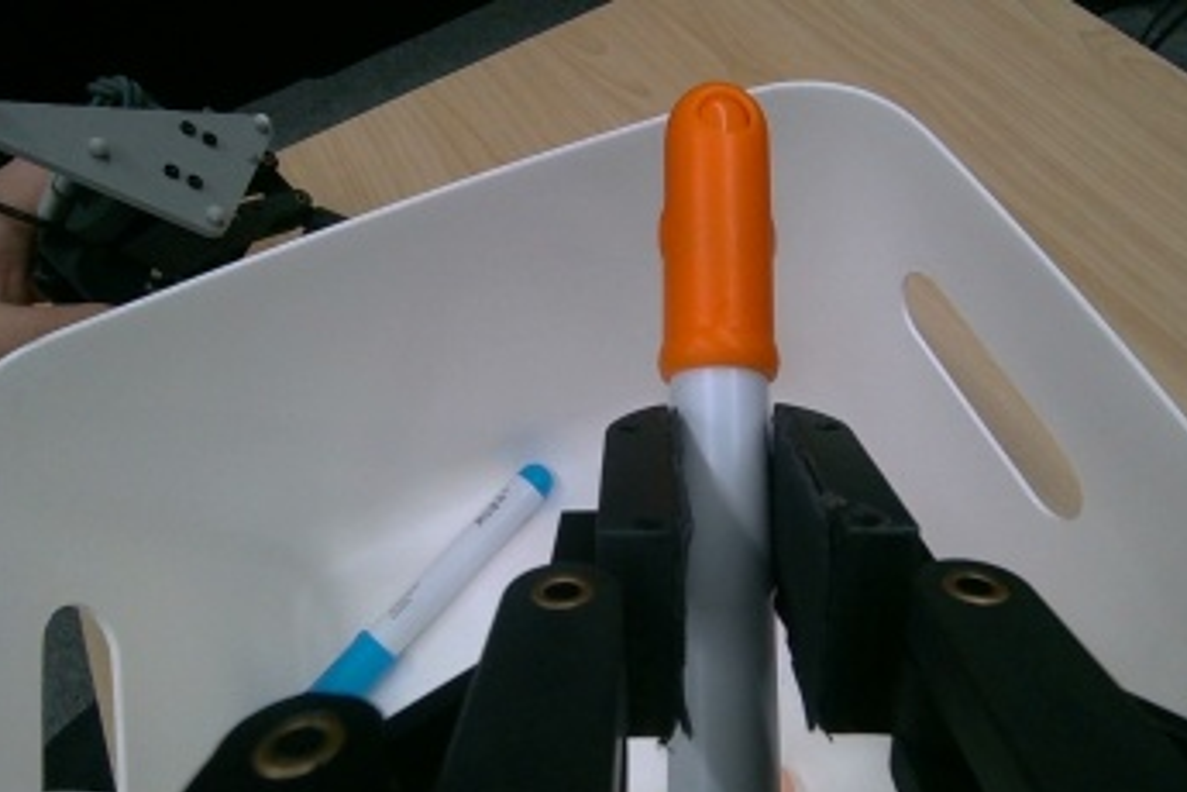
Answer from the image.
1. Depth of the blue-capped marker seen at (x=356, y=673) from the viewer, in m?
Roughly 0.263 meters.
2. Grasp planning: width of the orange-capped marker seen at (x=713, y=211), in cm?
Roughly 1.7 centimeters.
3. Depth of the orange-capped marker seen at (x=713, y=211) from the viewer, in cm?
Roughly 10.8 centimeters.
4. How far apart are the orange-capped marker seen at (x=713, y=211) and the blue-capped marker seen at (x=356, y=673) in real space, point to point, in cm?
Roughly 22.8 centimeters.
